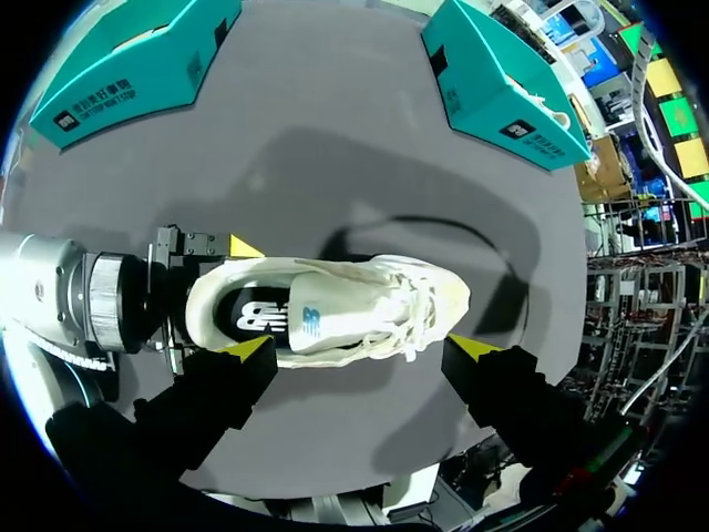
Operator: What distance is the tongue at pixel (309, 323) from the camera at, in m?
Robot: 0.168
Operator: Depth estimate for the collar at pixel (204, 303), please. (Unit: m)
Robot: 0.139
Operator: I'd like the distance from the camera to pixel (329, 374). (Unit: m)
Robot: 0.253
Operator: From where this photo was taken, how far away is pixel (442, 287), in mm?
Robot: 227
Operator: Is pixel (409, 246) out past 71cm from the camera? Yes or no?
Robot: no
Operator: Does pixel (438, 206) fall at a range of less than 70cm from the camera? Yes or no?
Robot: yes
